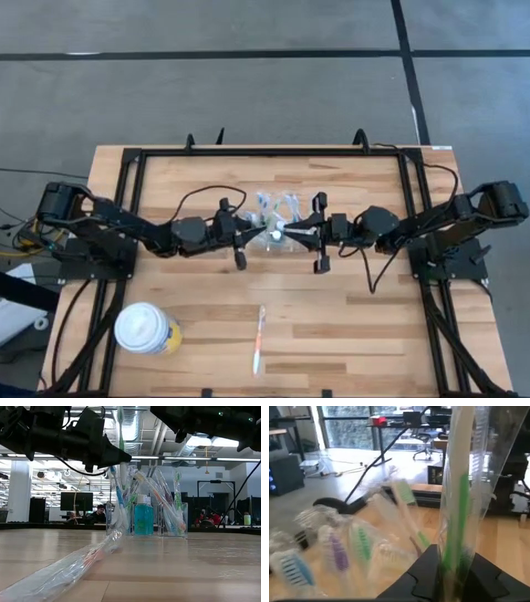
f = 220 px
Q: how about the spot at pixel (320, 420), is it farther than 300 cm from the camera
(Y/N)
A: Y
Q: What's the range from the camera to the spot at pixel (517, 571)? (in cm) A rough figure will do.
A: Looks like 34 cm.
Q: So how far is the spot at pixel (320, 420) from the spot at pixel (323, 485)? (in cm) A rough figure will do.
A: Just about 225 cm.
